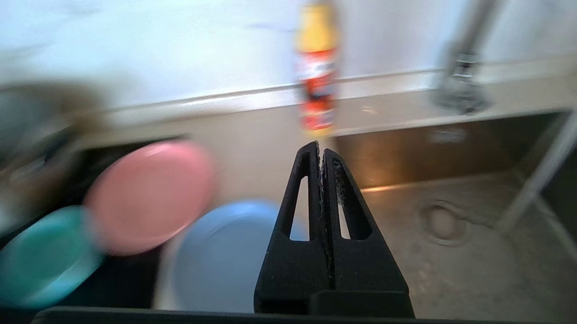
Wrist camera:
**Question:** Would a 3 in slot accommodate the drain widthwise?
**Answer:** no

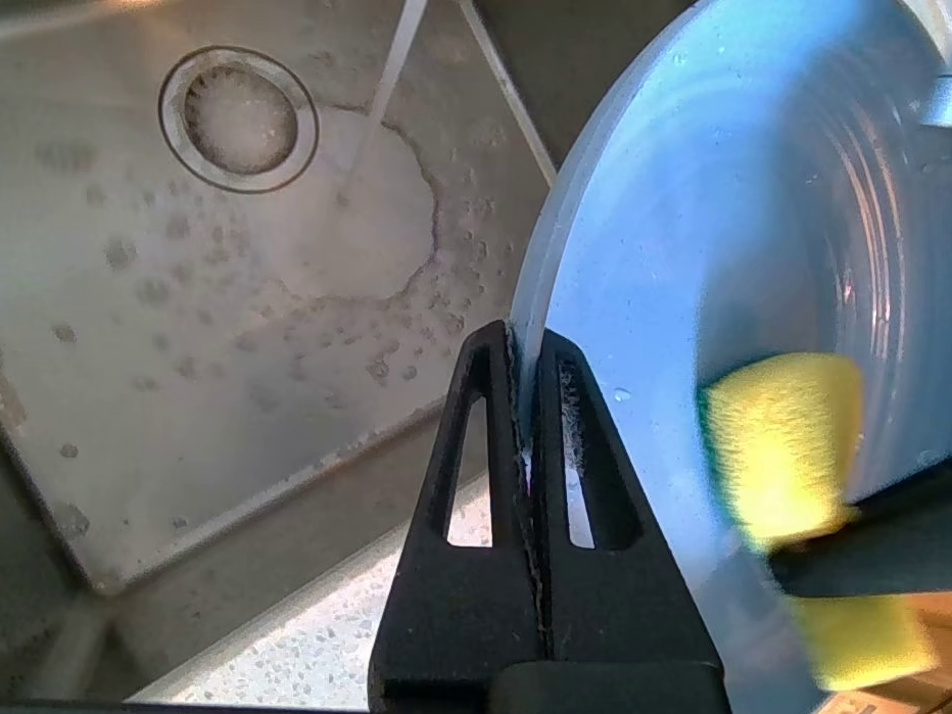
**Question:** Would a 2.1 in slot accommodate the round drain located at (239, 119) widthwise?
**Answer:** no

